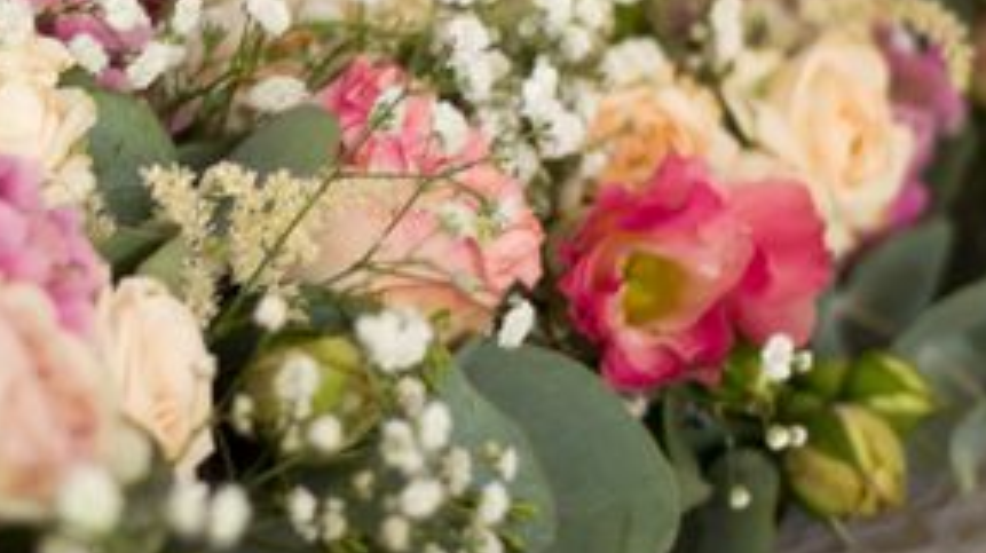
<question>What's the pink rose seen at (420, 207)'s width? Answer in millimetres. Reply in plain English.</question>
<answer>Width-wise, the pink rose seen at (420, 207) comes in at 52 millimetres.</answer>
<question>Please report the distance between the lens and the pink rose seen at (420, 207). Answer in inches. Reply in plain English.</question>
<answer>Looking through the camera, the pink rose seen at (420, 207) is about 31.1 inches away.</answer>
